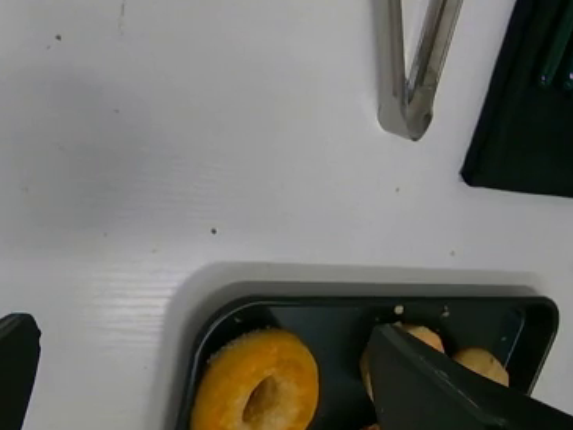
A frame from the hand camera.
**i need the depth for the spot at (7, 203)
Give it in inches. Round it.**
Approximately 11in.

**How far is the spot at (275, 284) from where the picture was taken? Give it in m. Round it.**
The depth is 0.39m.

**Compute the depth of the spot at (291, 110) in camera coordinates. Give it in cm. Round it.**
Its depth is about 36cm.

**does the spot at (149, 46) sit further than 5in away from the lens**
Yes

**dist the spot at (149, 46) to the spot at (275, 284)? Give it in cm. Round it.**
About 17cm.

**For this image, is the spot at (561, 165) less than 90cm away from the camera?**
Yes

